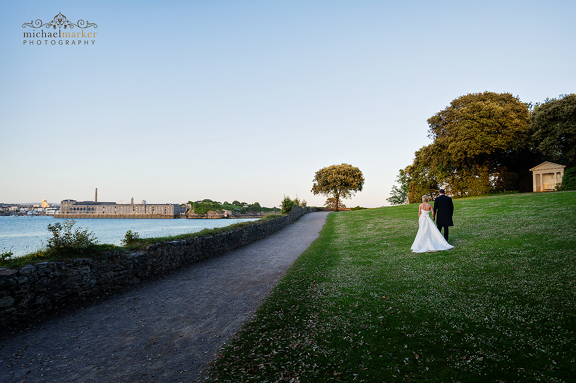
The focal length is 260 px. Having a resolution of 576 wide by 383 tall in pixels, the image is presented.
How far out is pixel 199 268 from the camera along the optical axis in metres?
12.5

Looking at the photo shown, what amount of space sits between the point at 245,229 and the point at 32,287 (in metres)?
13.3

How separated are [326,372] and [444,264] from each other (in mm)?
7038

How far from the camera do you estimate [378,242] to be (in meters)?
15.4

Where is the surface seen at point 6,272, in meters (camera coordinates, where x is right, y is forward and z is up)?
(-6.88, 6.31, -1.99)

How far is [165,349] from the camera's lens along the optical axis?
531cm

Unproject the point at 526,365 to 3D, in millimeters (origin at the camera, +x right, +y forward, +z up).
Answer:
(3516, 3799, -2569)

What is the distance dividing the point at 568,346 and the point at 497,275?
368cm

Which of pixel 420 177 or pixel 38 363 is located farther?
pixel 420 177

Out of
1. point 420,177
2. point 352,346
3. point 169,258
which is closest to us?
point 352,346

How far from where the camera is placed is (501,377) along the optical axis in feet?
12.1

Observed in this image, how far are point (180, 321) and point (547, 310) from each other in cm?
815

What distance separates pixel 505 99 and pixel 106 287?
1958 inches

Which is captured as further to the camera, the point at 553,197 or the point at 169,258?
the point at 553,197

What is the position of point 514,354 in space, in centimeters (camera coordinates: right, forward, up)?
(358, 408, -259)

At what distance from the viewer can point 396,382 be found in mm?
3867

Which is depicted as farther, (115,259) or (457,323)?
(115,259)

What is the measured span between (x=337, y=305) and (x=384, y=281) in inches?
87.6

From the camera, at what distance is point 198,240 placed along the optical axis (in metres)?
13.7

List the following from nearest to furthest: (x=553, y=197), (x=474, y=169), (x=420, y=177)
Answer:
(x=553, y=197) → (x=474, y=169) → (x=420, y=177)

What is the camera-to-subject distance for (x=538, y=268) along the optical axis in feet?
23.8

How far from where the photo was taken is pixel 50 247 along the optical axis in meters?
8.13

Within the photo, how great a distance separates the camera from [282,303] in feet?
24.7
